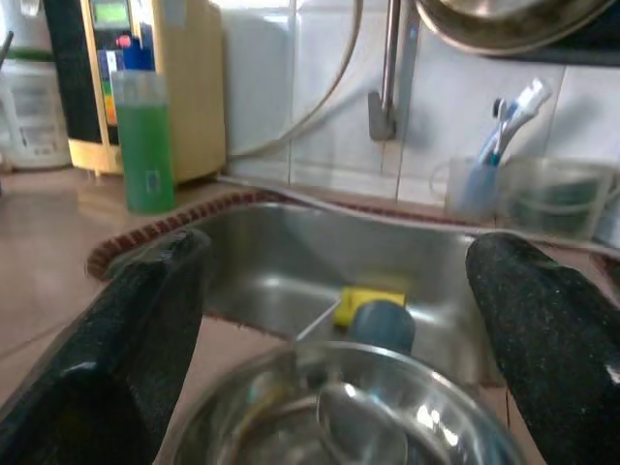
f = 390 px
Report the depth value at the spoon at pixel [360, 433]. I need it in centimetres. -> About 19.3 cm.
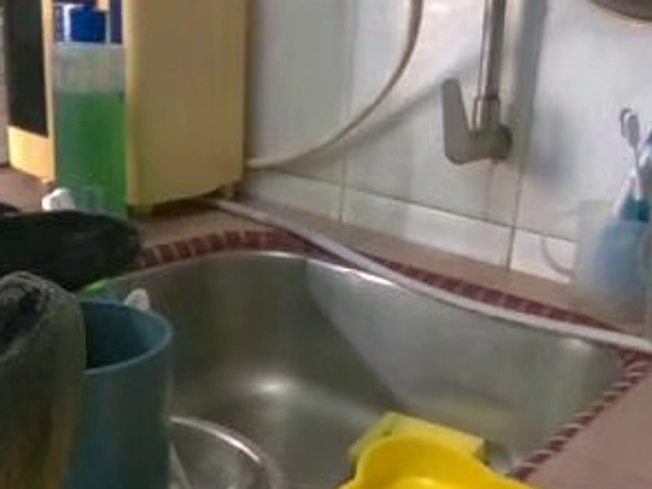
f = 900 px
Report the depth value at point [617, 307]. I need it in centimetres. -> About 66.6 cm.
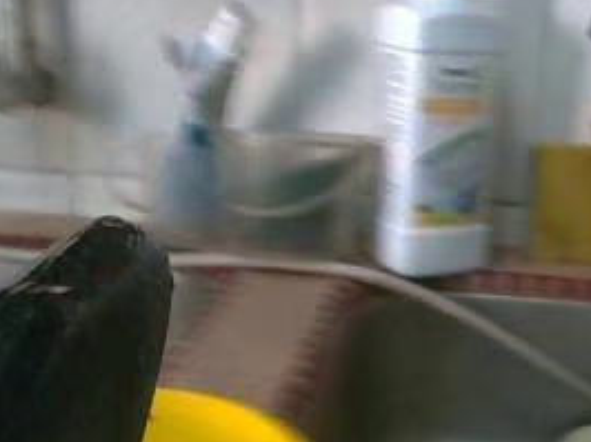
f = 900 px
Report the depth value at point [465, 54]. I need it in centimetres. -> About 60.2 cm.
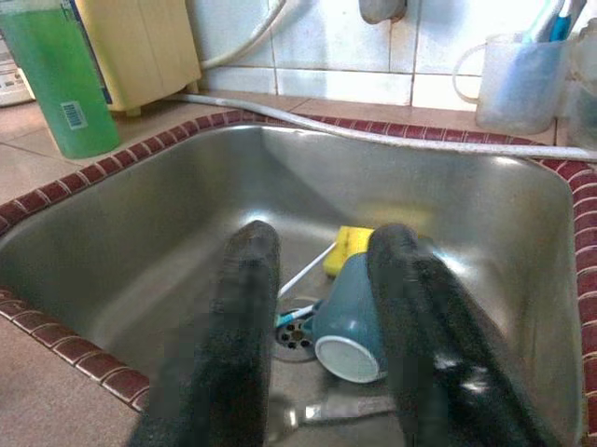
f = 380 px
Report the depth value at point [385, 63]. I need it in centimetres. -> About 43.9 cm.
